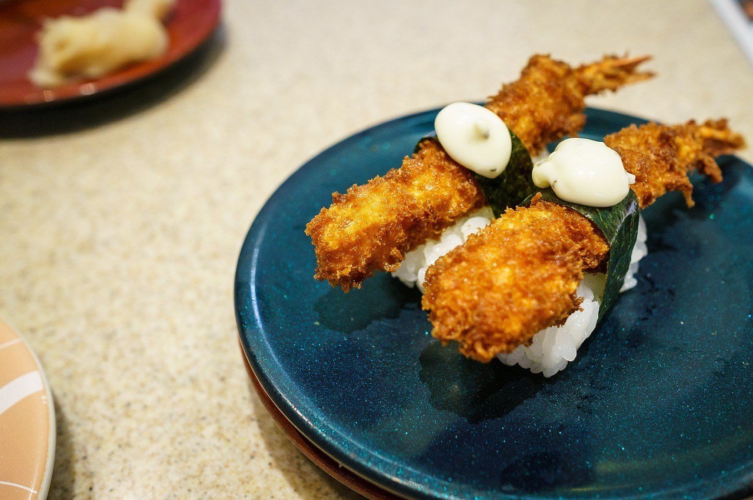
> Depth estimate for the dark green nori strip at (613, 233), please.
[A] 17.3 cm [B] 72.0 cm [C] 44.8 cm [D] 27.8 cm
A
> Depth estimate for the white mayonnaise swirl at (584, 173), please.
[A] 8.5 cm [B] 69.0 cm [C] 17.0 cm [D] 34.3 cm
C
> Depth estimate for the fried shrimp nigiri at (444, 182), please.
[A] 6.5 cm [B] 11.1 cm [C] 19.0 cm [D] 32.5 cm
C
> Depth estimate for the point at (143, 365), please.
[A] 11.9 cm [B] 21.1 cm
B
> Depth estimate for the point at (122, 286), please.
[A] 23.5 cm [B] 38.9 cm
A
